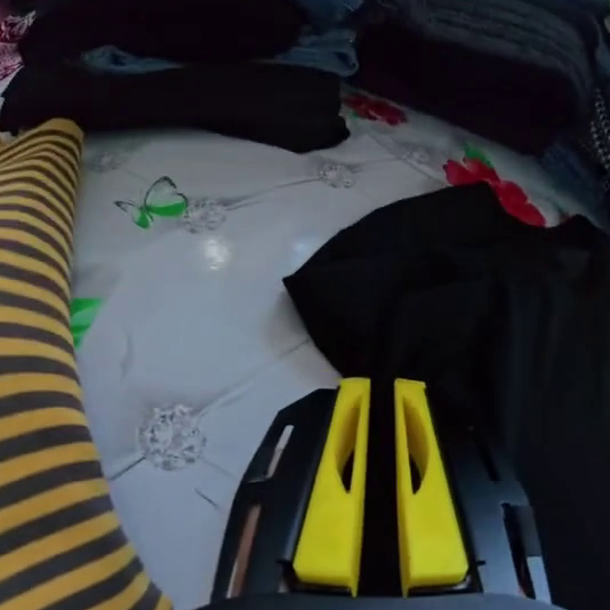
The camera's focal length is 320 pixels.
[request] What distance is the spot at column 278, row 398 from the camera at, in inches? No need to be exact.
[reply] About 7 in.
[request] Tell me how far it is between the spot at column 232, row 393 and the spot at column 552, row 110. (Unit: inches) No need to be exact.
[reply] Estimated: 20 in.
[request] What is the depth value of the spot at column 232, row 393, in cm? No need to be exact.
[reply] The camera is 18 cm from the spot at column 232, row 393.
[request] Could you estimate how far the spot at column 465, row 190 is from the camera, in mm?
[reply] 293 mm from the camera.
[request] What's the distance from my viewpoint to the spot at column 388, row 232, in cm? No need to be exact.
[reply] Maybe 24 cm.
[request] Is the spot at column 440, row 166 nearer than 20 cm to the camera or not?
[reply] no
